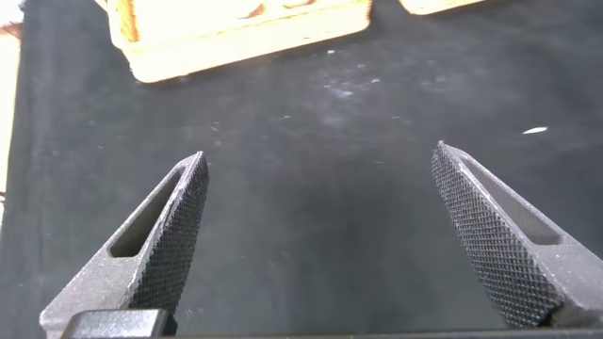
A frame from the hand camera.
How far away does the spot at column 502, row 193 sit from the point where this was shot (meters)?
0.091 m.

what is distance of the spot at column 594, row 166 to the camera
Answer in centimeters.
39.4 cm.

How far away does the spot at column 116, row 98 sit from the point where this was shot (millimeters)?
452 mm.

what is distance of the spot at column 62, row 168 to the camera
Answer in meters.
0.395 m.

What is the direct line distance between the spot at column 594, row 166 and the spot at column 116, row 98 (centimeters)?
66.8 cm.

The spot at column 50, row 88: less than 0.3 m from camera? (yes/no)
No.

